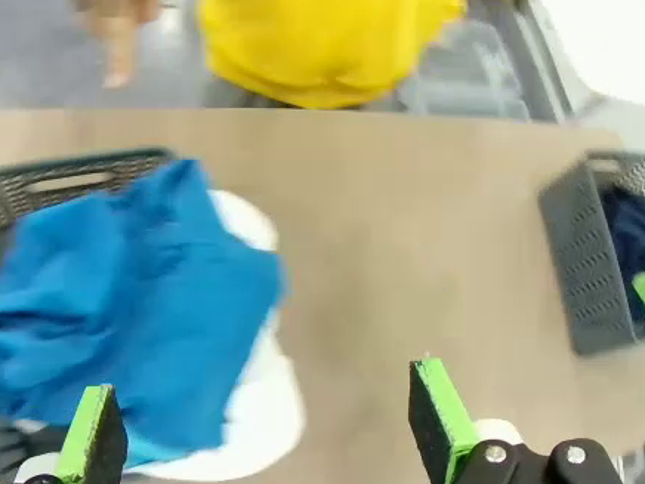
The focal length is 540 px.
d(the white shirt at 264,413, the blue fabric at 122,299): 161 mm
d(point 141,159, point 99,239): 151 mm
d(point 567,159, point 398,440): 589 mm
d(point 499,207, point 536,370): 252 mm
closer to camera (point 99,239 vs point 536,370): Point 99,239
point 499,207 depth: 796 mm
